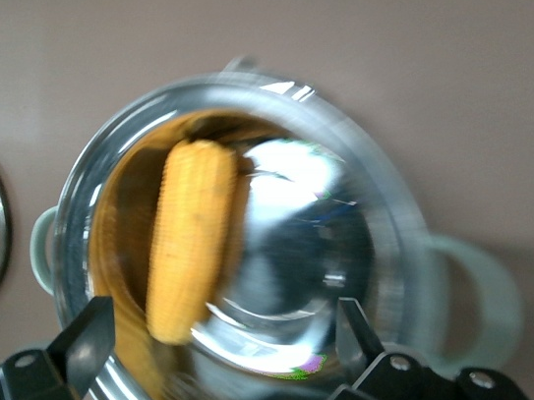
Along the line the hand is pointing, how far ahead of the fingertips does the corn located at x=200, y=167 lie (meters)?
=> 0.134m
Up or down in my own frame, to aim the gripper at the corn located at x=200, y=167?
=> up
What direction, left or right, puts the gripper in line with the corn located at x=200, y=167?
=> left
